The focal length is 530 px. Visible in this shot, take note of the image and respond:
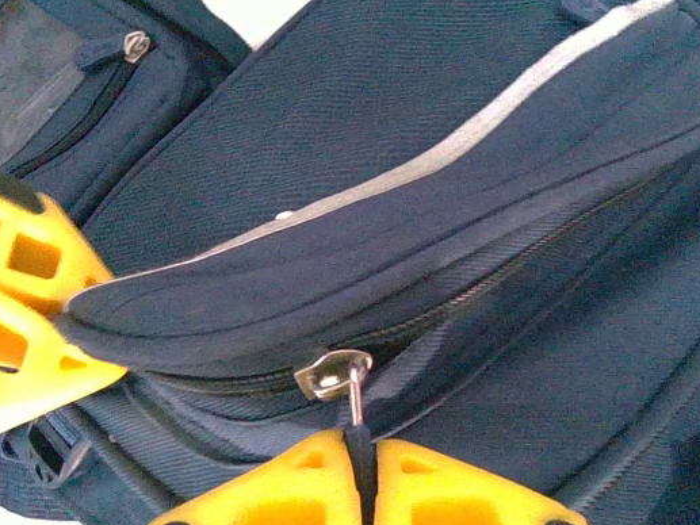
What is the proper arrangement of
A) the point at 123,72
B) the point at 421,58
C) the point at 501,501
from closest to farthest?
the point at 501,501 → the point at 421,58 → the point at 123,72

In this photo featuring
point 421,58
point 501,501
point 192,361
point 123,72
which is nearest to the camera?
point 501,501

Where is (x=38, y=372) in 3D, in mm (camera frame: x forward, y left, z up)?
(112, 66, -23)

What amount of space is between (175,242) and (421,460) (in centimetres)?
12.7

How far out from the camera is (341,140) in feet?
0.592

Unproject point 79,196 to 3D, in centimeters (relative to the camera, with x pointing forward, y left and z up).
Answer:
(21.1, 10.7, 2.6)

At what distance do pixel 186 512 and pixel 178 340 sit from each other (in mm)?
53

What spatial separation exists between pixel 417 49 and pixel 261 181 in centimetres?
7.3

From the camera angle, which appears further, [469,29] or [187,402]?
[469,29]

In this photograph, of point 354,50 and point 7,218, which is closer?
point 7,218

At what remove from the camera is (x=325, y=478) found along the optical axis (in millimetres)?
74

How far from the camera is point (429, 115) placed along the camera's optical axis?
17.7 centimetres

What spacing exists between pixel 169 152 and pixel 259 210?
47 millimetres

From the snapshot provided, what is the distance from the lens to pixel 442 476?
0.244ft

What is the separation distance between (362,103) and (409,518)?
0.482ft

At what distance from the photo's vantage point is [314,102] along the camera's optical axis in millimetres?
188

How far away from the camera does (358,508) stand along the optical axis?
6.7 cm

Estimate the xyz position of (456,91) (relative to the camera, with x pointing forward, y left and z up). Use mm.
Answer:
(179, -36, 58)

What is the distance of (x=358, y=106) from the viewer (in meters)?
0.185

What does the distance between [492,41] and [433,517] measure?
16.5 centimetres

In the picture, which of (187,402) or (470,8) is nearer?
(187,402)

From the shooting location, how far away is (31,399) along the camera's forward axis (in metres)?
0.113

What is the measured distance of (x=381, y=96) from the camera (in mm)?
185
